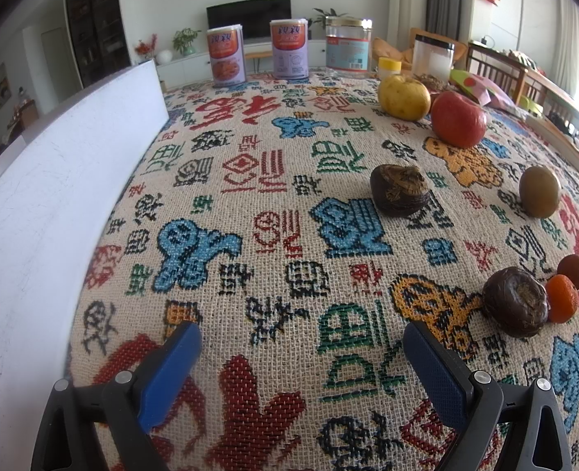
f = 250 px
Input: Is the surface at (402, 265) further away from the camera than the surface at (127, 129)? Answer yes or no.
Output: no
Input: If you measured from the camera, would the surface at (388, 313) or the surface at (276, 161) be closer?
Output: surface at (388, 313)
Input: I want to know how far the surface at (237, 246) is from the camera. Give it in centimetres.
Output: 15
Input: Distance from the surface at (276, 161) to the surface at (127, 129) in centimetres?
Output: 17
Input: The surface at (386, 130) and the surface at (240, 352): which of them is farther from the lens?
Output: surface at (386, 130)
